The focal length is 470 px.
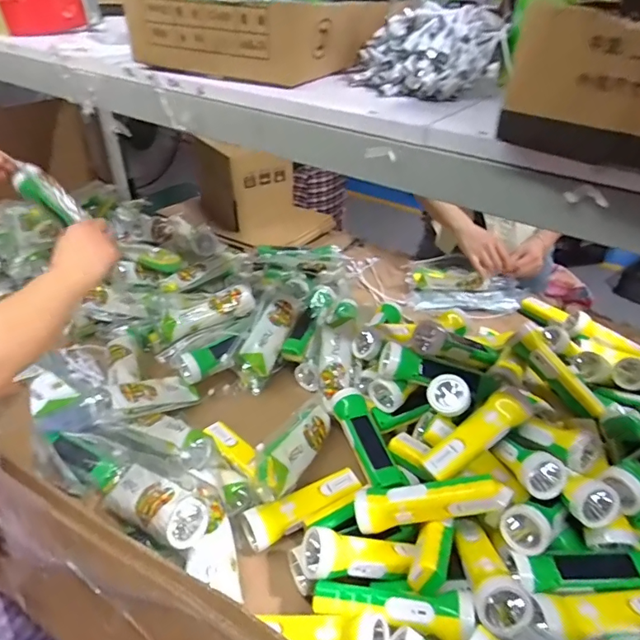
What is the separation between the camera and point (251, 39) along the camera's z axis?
1.515ft

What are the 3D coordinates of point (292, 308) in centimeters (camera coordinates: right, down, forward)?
(-5.1, -2.2, 86.3)

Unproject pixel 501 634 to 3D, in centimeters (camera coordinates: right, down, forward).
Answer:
(17.6, 30.5, 45.3)

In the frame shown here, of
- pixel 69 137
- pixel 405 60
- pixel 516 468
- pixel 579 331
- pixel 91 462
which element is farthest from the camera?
pixel 69 137

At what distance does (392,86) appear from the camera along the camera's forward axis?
0.463 metres

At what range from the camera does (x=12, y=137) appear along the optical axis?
1.048 metres

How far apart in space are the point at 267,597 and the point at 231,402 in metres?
0.327

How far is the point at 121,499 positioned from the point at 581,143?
612 mm

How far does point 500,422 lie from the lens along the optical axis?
0.611 metres

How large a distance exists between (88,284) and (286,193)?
0.739 metres

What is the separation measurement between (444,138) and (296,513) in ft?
1.596

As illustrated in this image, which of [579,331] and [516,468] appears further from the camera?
[579,331]

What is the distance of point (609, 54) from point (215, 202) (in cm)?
108.2

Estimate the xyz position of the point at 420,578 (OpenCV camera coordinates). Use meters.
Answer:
(0.108, 0.279, 0.505)

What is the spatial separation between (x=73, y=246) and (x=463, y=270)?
2.784 ft

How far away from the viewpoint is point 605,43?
27.0 centimetres

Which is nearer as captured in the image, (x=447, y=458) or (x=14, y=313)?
(x=14, y=313)

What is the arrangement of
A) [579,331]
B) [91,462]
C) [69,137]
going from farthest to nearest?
1. [69,137]
2. [579,331]
3. [91,462]

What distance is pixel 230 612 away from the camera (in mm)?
419

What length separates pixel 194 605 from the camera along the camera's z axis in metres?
0.419

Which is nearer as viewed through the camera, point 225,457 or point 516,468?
point 516,468

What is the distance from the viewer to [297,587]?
0.575 m

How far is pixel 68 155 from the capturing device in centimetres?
130.7
